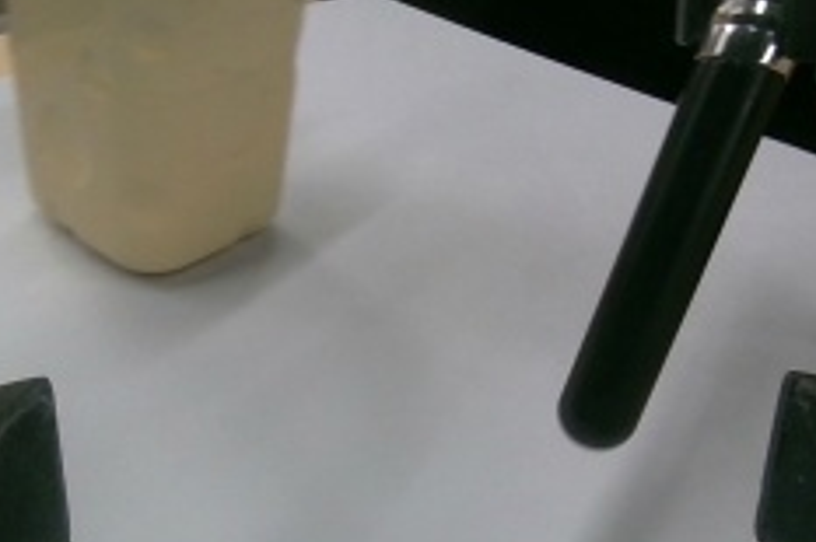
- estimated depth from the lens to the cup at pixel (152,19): 22.1 centimetres.
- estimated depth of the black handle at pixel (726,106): 13.5 centimetres.
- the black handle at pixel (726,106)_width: 1.5 centimetres.
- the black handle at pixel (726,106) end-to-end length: 7.4 centimetres.
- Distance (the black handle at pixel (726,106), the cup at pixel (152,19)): 16.0 centimetres.
